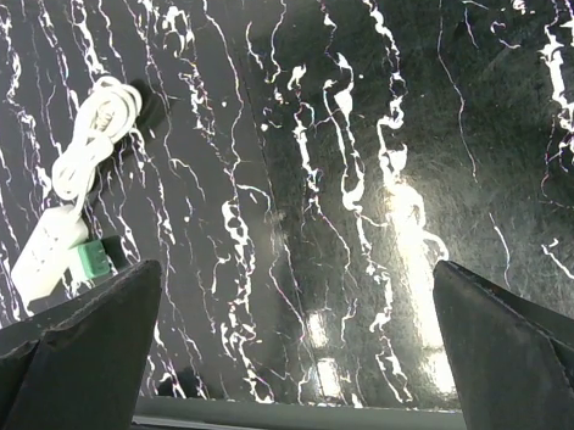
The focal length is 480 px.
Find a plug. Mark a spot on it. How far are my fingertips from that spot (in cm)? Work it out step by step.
Where the fingertips would meet: pixel (295, 273), depth ≈ 14.9 cm
Plug: pixel (43, 261), depth ≈ 59.3 cm
Forward = object depth - fingertip depth = 59.3 - 14.9 = 44.4 cm
Right of the fingertips ≈ -32.1 cm
Down from the fingertips ≈ 4.4 cm
Distance = sqrt(forward^2 + right^2 + down^2) = sqrt(44.4^2 + (-32.1)^2 + 4.4^2) = 55.0 cm
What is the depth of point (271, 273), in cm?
43.9
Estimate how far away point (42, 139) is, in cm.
60.1
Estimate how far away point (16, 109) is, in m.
0.620
